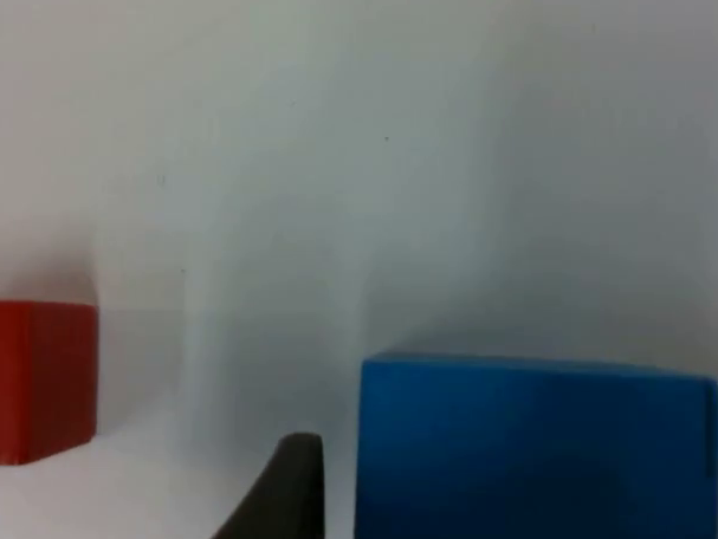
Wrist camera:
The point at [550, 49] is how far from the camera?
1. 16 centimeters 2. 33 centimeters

1

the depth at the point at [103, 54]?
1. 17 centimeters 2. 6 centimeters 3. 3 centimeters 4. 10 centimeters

1

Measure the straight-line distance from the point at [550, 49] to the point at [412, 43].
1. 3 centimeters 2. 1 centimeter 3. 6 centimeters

1

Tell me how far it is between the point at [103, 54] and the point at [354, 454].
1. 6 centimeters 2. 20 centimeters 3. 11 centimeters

3

